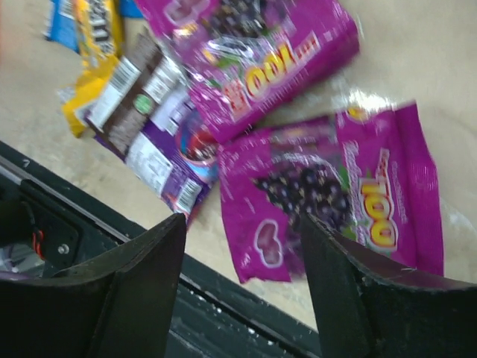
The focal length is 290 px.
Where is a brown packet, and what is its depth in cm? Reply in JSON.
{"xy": [144, 76], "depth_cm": 27.9}
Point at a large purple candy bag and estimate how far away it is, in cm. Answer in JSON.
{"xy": [352, 168], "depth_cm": 20.0}
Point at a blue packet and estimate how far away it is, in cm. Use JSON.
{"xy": [62, 31], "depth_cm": 33.0}
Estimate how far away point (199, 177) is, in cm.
28.3
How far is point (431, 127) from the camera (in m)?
0.241
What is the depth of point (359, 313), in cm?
7.4
